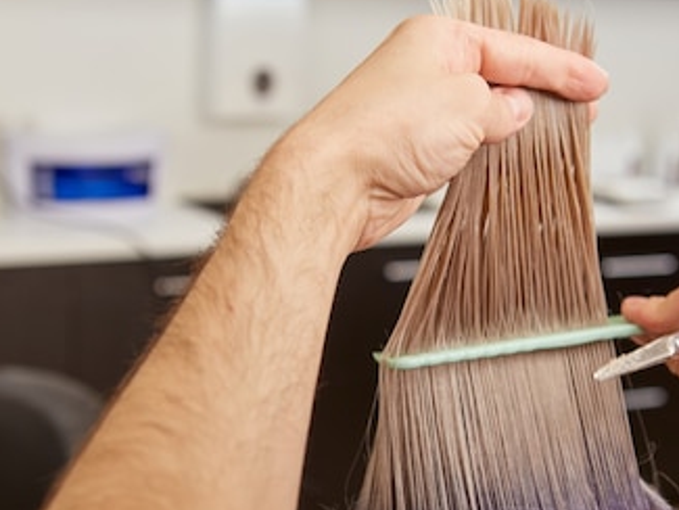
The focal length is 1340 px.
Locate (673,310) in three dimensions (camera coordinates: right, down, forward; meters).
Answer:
(0.25, 0.04, 0.99)

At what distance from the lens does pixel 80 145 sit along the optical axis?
2.96 metres

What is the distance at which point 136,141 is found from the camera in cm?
301

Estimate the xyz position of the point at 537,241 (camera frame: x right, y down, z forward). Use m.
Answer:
(0.14, -0.01, 0.93)

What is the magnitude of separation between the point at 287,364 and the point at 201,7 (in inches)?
101

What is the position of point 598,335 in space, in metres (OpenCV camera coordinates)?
(0.19, 0.06, 0.95)

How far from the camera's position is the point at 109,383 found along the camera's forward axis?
2.84 metres

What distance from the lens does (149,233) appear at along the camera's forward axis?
2.88 meters

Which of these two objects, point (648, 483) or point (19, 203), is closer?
point (648, 483)

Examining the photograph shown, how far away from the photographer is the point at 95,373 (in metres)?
2.81

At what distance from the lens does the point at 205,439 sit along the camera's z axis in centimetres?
80

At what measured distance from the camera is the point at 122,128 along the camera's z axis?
320 cm

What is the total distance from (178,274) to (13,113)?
645mm

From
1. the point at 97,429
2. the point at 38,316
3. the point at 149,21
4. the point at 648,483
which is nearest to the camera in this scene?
the point at 97,429

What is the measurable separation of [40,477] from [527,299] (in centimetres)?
103

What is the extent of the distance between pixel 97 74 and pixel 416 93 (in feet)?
8.09

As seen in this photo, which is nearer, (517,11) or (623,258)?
(517,11)

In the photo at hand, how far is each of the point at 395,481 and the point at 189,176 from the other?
2514mm

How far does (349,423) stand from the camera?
187 centimetres

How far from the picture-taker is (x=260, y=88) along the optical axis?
335cm

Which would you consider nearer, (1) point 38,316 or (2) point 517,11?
(2) point 517,11

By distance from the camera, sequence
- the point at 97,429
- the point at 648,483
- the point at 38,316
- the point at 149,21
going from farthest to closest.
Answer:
the point at 149,21, the point at 38,316, the point at 648,483, the point at 97,429

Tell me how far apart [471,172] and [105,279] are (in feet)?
6.37
